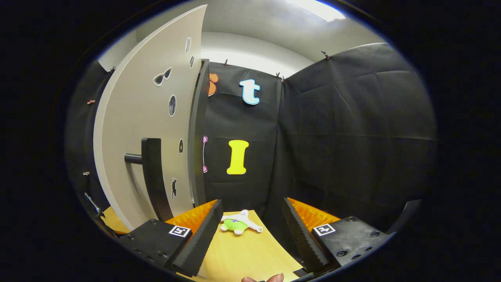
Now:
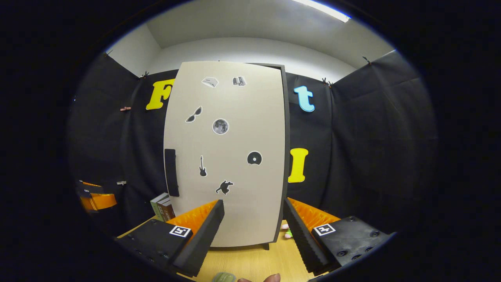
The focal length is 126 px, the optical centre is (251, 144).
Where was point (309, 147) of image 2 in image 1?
[249, 140]
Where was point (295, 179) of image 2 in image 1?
[235, 171]
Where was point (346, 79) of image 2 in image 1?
[299, 74]
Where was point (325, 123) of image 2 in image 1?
[271, 117]
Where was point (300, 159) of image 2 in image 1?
[239, 151]
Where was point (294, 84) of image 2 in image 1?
[242, 77]
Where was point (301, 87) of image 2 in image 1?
[248, 81]
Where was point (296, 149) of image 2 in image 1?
[235, 141]
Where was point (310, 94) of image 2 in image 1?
[256, 88]
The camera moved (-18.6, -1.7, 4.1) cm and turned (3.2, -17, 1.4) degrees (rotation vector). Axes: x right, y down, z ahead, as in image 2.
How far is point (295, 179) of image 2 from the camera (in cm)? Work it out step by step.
Same point in image 1: (235, 171)
Lens distortion: too large to triangulate
Estimated depth ≈ 96.2 cm
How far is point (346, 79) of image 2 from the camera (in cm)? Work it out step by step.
Same point in image 1: (299, 74)
Lens distortion: too large to triangulate
Estimated depth ≈ 75.0 cm
